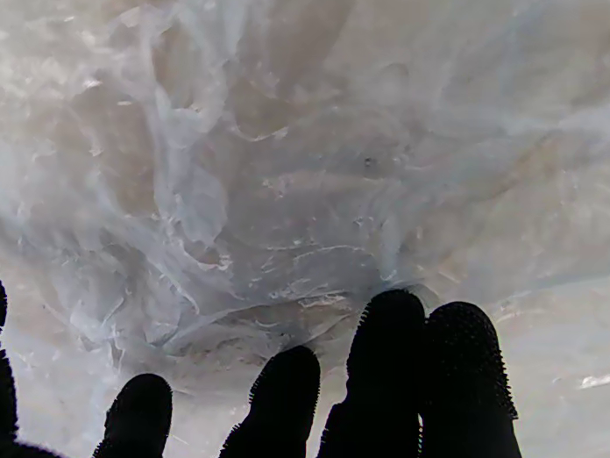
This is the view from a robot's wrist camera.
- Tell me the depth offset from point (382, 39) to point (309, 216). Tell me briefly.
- 2.9 centimeters farther.
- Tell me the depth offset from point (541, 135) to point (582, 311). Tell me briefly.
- 4.3 centimeters farther.
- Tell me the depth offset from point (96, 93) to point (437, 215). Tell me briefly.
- 2.9 centimeters farther.
